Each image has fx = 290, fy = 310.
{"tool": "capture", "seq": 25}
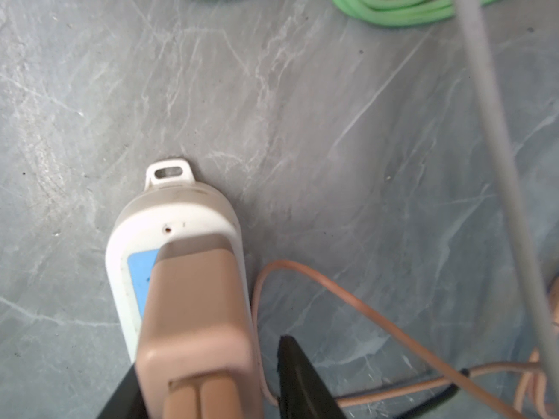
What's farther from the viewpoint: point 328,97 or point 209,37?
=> point 328,97
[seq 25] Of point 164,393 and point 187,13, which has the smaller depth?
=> point 164,393
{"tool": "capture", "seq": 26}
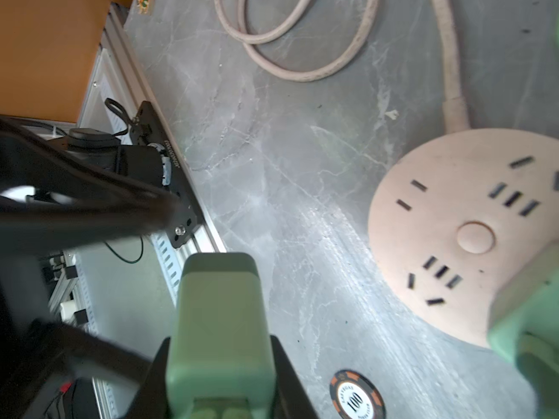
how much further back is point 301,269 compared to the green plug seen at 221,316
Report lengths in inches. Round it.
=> approximately 7 in
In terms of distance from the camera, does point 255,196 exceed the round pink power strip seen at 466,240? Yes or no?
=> yes
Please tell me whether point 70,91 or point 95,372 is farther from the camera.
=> point 70,91
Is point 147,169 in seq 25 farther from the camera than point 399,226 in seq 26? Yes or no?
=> no
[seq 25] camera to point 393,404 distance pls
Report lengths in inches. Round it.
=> approximately 8 in
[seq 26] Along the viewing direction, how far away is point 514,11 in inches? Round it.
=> approximately 7 in
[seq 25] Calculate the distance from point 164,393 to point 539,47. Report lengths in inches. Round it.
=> approximately 7 in
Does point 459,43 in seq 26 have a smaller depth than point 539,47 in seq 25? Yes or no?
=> no
